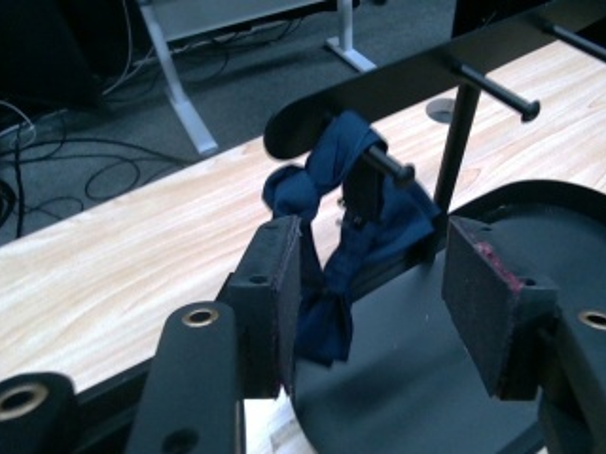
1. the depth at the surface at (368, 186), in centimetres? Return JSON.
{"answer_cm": 16.7}
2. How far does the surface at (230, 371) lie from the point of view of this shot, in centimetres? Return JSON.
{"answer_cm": 5.7}
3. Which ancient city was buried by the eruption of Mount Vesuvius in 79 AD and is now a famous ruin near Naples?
Pompeii was buried by that eruption.
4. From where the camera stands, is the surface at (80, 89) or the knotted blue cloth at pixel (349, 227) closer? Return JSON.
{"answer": "knotted blue cloth at pixel (349, 227)"}
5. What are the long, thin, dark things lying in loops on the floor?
They look like cables.
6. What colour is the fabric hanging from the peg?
The fabric is dark navy blue.
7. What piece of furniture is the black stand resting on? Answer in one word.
Table
